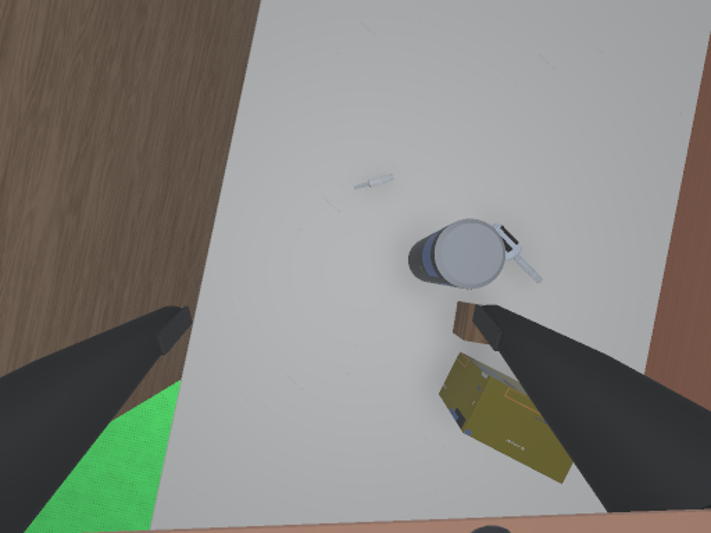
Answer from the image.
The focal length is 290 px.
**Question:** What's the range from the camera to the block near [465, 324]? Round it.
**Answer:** ~0.31m

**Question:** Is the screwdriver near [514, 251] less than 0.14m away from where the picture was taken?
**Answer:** Nope

